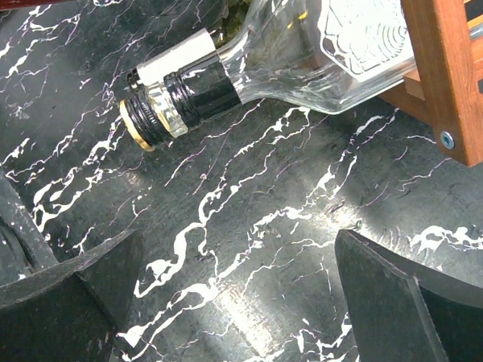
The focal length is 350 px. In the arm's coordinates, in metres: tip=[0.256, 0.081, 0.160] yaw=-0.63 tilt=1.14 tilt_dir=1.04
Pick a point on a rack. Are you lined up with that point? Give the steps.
Rack: pixel (457, 84)
Going straight down, the gripper lands at: (278, 258)
Gap right in the picture ≈ 0.082 m
Gap up in the picture ≈ 0.044 m
Picture right, in the arm's axes = (cos(yaw), sin(yaw)) = (cos(-0.63), sin(-0.63)) = (0.808, -0.589)
Picture up, in the arm's axes = (-sin(yaw), cos(yaw)) = (0.589, 0.808)
Move = gap right · picture right + gap up · picture up = 0.082 · (0.808, -0.589) + 0.044 · (0.589, 0.808) = (0.092, -0.013) m
Target = tip + move = (0.256, 0.081) + (0.092, -0.013) = (0.348, 0.068) m
Length of the move = √(0.092² + (-0.013)²) = 0.093 m
Lined up (within 0.02 m)? 0.093 ≥ 0.02, so no
